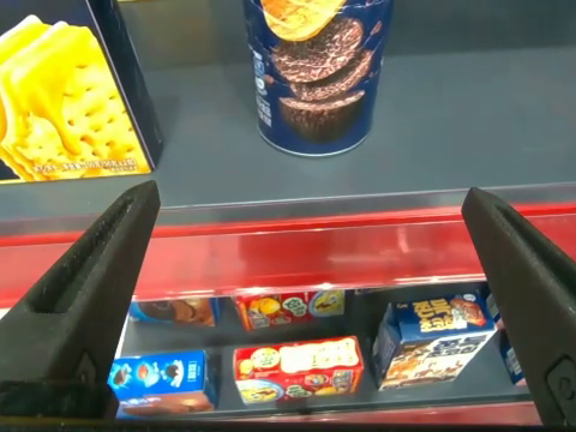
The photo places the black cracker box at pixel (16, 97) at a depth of 168 millimeters.
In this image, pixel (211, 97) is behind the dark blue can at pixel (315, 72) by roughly 74 millimeters.
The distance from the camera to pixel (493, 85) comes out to 248 millimeters.
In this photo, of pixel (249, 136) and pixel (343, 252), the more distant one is pixel (249, 136).
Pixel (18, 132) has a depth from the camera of 181 millimeters.
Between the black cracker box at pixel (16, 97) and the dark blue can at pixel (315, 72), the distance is 131 millimeters.
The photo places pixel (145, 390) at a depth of 433 millimeters.
